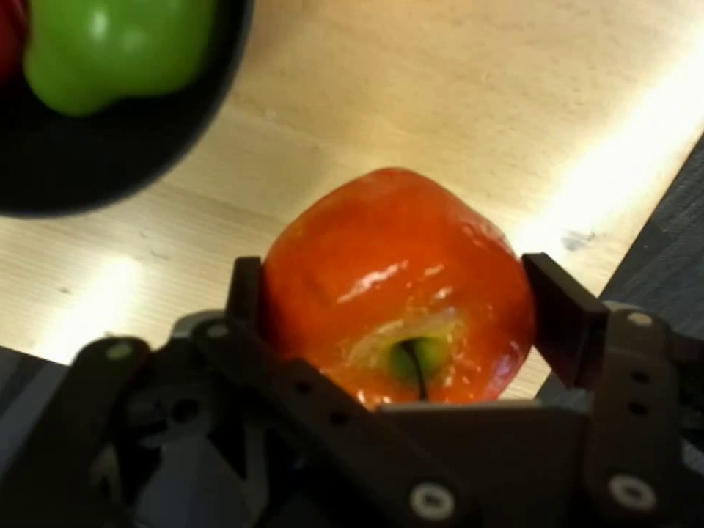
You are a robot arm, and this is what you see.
Of the two, the apple at pixel (x=386, y=250) and the spot at (x=636, y=298), which is closest to the camera? Answer: the apple at pixel (x=386, y=250)
Is it the case that the spot at (x=570, y=216) is closer to the camera than the stem at pixel (x=416, y=367)? Answer: no
What's the difference between how far the spot at (x=373, y=405) is and how far the spot at (x=507, y=499) is from the camera? Answer: 6.1 cm
So is the spot at (x=121, y=78) further from the camera than 10 cm, would you say? Answer: yes
